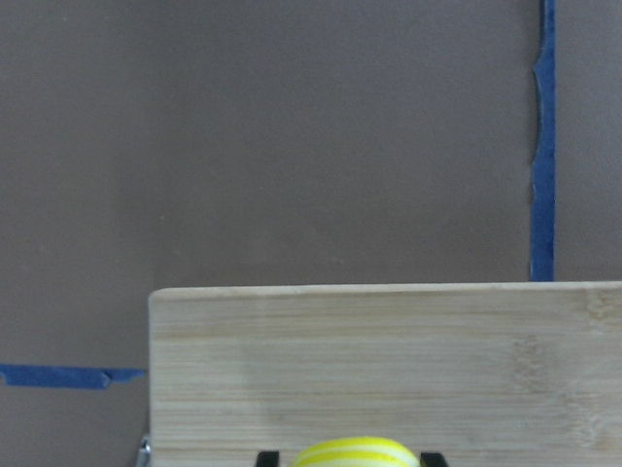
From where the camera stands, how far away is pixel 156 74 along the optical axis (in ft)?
0.69

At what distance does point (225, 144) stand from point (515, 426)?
0.560ft

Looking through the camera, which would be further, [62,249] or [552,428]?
[62,249]

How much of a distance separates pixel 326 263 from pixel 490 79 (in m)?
0.11

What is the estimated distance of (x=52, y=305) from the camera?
21.2 centimetres

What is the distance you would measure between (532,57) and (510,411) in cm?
15.0

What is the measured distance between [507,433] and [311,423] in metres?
0.08

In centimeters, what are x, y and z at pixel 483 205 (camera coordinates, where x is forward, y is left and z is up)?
(19.7, -7.5, 1.2)

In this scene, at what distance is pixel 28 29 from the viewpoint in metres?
0.22

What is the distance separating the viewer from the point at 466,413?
0.18 meters

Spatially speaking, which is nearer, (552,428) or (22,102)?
(552,428)

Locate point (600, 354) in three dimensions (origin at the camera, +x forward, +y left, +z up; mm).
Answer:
(175, -113, -48)

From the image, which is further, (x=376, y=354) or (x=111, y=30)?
(x=111, y=30)

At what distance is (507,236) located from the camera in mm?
196

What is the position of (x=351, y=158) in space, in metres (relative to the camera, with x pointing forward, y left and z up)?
(0.203, -0.018, 0.033)

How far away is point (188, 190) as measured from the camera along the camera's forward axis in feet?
0.68

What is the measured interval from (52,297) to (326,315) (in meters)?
0.13

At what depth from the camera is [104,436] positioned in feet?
0.68

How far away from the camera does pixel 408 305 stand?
7.15 inches

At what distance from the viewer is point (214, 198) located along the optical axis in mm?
207

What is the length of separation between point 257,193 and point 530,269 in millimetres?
125
